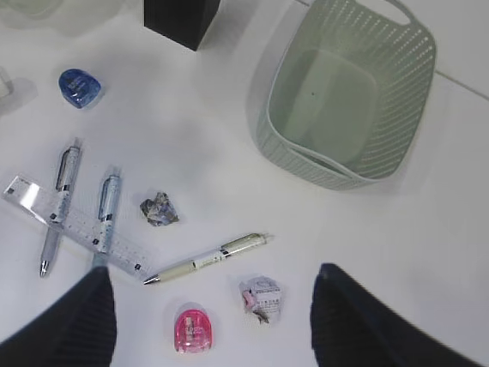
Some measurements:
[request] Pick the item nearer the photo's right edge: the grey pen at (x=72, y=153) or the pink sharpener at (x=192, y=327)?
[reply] the pink sharpener
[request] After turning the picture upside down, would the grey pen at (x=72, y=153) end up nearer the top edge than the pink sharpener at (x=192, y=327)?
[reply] no
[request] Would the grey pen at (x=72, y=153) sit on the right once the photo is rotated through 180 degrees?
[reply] yes
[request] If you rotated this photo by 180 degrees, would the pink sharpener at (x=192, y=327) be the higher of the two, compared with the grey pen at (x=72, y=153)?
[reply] yes
